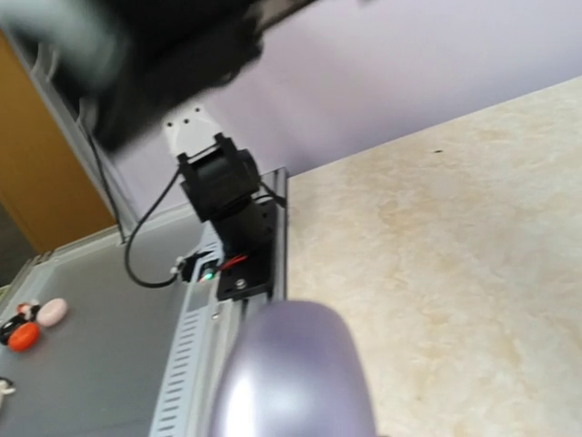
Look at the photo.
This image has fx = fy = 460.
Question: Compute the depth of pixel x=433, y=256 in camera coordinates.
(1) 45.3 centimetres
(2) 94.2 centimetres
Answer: (1)

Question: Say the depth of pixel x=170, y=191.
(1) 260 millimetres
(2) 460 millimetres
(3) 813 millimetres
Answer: (3)

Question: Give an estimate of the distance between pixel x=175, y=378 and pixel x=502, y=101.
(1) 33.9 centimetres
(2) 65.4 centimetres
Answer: (2)

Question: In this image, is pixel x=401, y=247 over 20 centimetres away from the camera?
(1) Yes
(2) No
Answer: (1)

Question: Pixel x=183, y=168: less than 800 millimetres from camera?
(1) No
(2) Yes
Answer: (2)

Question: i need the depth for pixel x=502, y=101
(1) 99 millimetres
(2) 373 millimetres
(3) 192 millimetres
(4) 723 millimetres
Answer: (4)

